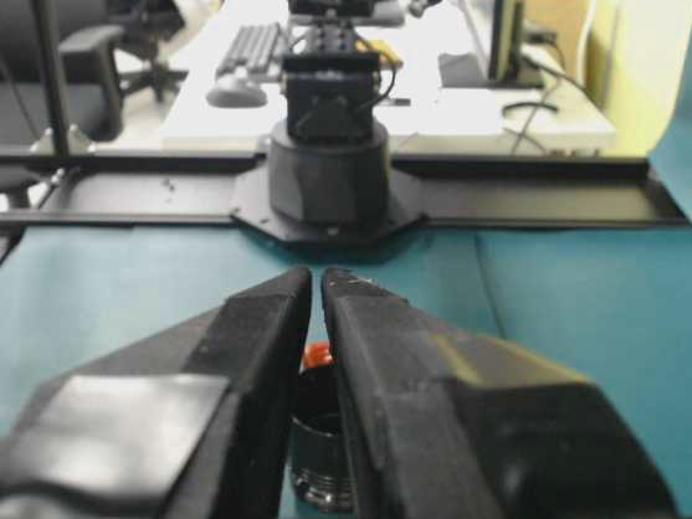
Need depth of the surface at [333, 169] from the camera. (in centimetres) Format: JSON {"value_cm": 74.9}
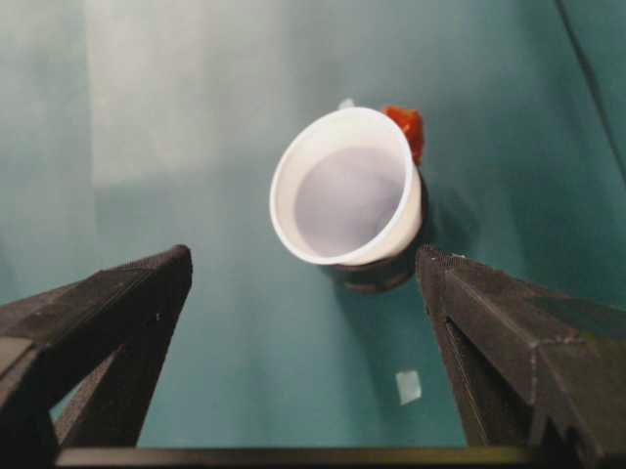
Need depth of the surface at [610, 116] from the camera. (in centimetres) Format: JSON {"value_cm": 38.0}
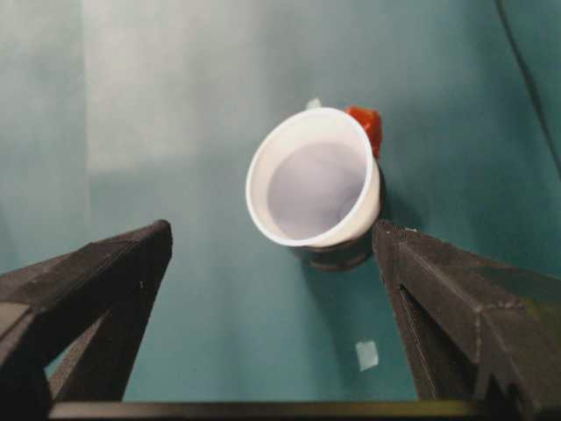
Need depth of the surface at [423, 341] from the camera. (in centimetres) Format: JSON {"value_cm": 10.1}
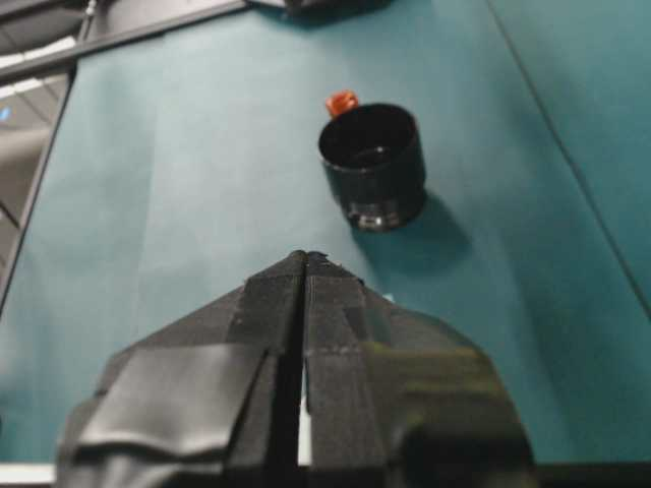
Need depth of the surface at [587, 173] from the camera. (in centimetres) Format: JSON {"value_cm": 46.3}
